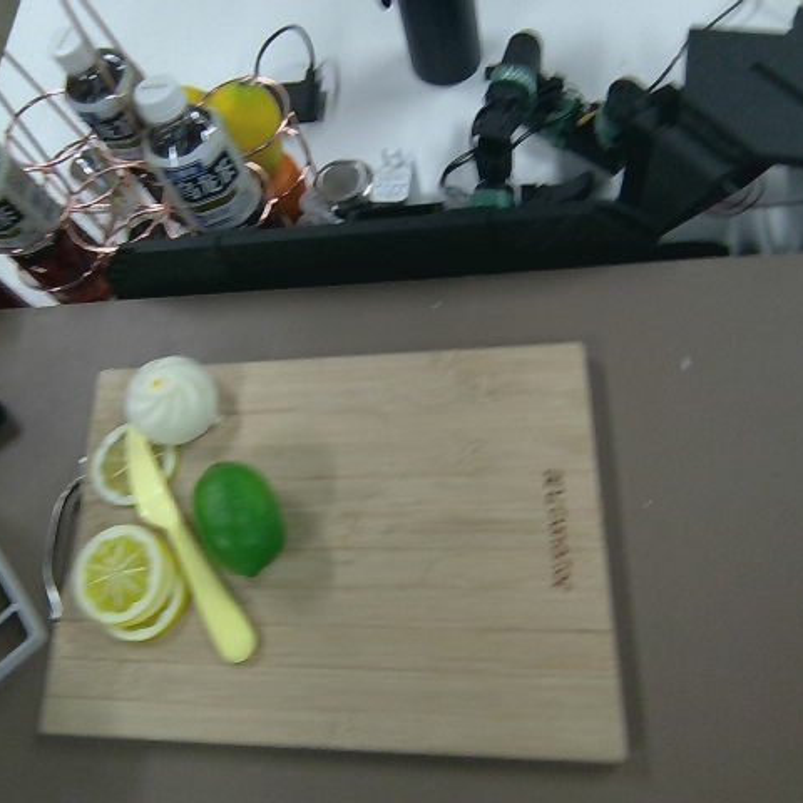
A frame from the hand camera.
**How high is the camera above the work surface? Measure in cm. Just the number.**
45.7

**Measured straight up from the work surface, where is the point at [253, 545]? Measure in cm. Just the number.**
4.9

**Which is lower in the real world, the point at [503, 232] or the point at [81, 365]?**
point at [81, 365]

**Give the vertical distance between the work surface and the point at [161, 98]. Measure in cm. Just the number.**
9.8

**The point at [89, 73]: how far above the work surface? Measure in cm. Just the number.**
8.7

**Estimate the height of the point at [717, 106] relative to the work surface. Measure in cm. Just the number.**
3.4

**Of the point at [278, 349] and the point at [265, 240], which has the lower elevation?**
point at [278, 349]

